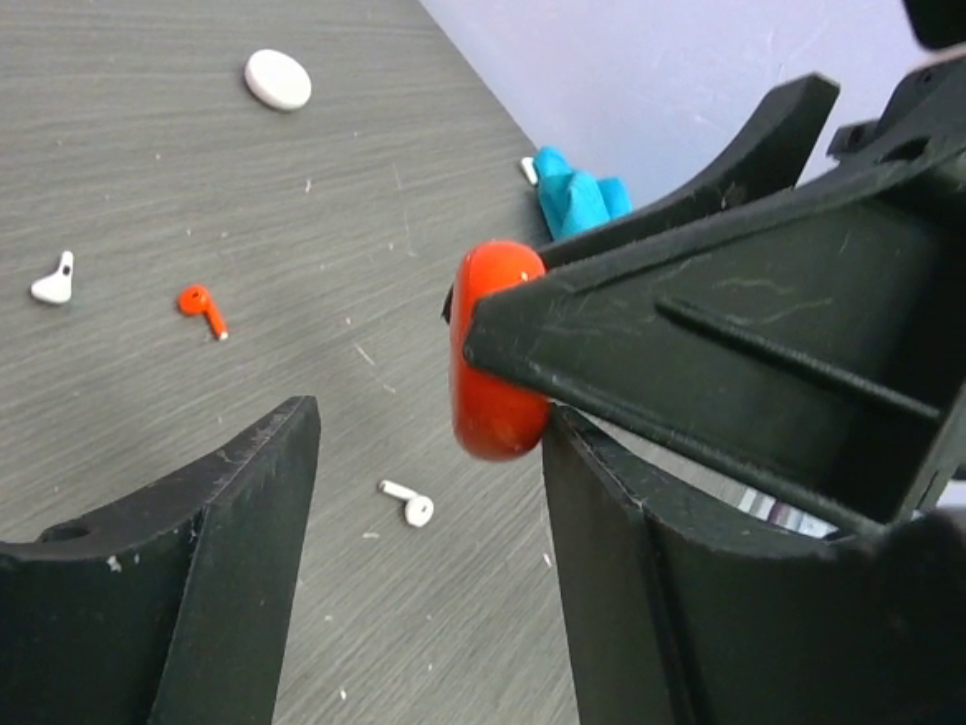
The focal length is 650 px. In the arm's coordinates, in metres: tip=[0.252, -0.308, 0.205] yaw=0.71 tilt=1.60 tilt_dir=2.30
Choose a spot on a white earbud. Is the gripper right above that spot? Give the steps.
White earbud: at (416, 504)
Going straight down, the gripper lands at: (427, 414)
Gap right in the picture ≈ 0.102 m
Gap up in the picture ≈ 0.081 m (measured parallel to the ground, though from here the point appears below the landing spot)
Picture right, in the arm's axes = (cos(yaw), sin(yaw)) = (cos(0.71), sin(0.71)) = (0.758, 0.652)
Picture up, in the arm's axes = (-sin(yaw), cos(yaw)) = (-0.652, 0.758)
Move = gap right · picture right + gap up · picture up = 0.102 · (0.758, 0.652) + 0.081 · (-0.652, 0.758) = (0.025, 0.128) m
Goal = tip + move = (0.252, -0.308) + (0.025, 0.128) = (0.277, -0.180) m
Distance to move = √(0.025² + 0.128²) = 0.130 m
Lined up (within 0.02 m)? 0.130 ≥ 0.02, so no
